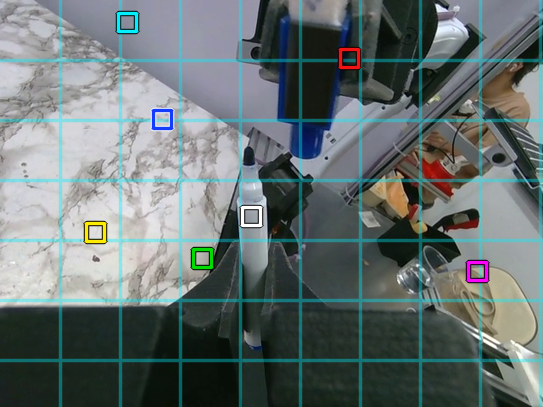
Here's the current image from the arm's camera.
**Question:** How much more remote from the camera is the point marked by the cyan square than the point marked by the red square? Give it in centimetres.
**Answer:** Behind the point marked by the red square, at a greater camera distance, sits the point marked by the cyan square, by 60.4 cm.

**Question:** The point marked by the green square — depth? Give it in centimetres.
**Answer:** The depth of the point marked by the green square is 48.9 cm.

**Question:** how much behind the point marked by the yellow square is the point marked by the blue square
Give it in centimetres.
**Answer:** With the point marked by the yellow square set to zero depth, the point marked by the blue square sits at 22.0 cm.

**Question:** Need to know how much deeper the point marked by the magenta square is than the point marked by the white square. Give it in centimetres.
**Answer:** Relative to the camera, the point marked by the magenta square is deeper than the point marked by the white square by 127.3 cm.

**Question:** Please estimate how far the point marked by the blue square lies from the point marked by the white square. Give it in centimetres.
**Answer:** Taking depth into account, the point marked by the blue square and the point marked by the white square are 60.0 cm apart.

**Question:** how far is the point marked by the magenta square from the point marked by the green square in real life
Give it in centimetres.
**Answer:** The direct distance between the point marked by the green square and the point marked by the magenta square works out to 131.2 cm.

